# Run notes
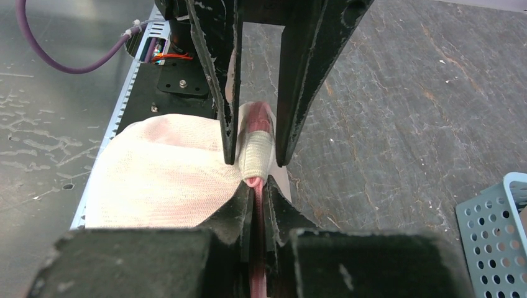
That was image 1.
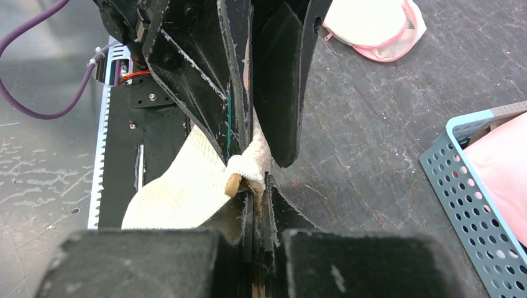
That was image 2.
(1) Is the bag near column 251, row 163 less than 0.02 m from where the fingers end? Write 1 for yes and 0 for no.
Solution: 0
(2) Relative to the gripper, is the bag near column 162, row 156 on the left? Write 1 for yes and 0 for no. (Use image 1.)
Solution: 1
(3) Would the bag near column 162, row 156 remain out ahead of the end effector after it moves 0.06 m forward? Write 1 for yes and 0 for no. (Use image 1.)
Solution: 0
